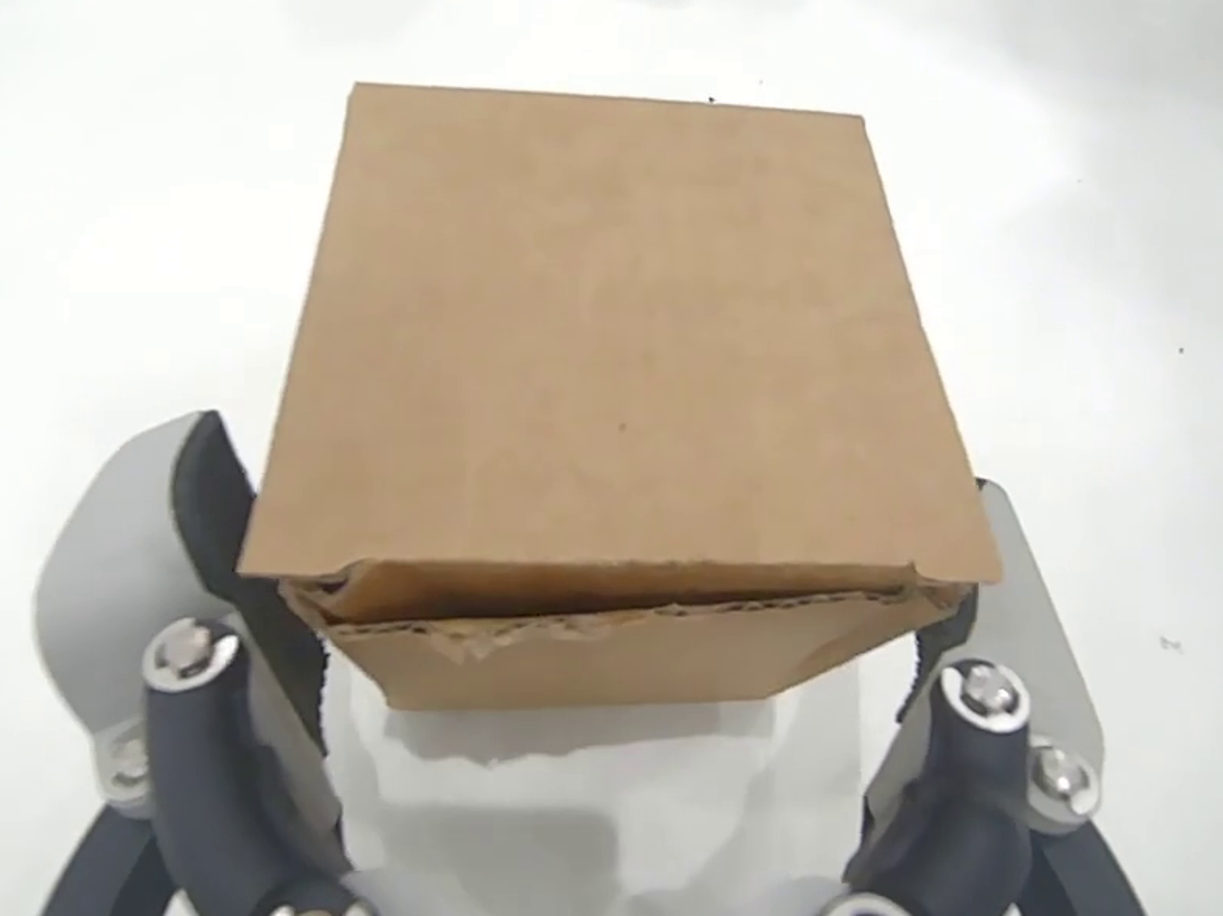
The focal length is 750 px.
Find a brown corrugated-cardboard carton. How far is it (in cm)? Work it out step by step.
Location: (613, 416)
Edge pixels: (285, 390), (956, 428)
Size in pixels = √((956 − 285)² + (428 − 390)²) = 672 px
Real size ≈ 7.9 cm
Distance from the camera = focal length × real size ÷ size in pixels = 750 × 7.9 ÷ 672 = 8.8 cm
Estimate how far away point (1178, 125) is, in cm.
26.5
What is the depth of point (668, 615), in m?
0.091
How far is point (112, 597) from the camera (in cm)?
8.1
